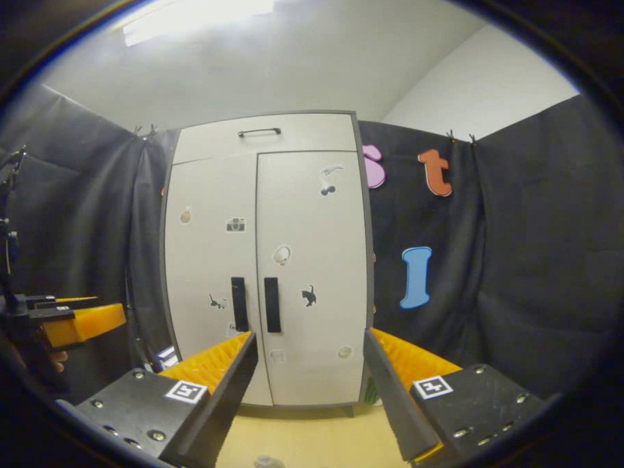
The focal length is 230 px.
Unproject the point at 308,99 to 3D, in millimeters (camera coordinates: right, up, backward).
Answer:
(-31, 1660, -1979)

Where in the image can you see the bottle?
(271, 466)

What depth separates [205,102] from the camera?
1719mm

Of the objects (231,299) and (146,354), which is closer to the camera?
(231,299)

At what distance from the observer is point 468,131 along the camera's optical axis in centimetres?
104.6

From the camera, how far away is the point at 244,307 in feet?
1.500

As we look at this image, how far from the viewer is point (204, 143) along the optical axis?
20.16 inches

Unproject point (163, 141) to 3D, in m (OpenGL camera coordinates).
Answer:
(-0.745, 0.540, -0.837)

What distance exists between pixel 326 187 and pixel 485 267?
3.291 ft

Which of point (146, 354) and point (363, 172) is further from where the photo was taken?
point (146, 354)

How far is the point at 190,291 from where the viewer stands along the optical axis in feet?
1.511

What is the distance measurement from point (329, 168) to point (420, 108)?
1.829 metres

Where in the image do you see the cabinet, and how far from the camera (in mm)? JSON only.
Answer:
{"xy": [269, 264], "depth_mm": 475}

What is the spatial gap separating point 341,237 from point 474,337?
3.612 feet

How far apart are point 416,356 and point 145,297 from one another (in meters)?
1.085

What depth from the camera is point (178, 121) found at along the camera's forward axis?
1921mm

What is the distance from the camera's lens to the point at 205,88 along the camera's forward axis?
151.3cm

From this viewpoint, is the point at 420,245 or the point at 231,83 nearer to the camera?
the point at 420,245

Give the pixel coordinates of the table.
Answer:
(306, 440)

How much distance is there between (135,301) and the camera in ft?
2.423
